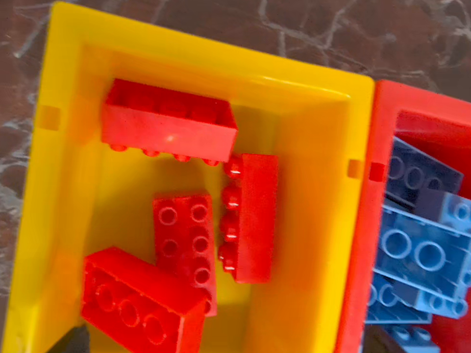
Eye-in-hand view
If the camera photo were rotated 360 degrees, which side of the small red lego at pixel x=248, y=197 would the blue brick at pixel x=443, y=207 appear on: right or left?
right
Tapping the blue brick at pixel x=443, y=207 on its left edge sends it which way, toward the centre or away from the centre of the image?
away from the centre
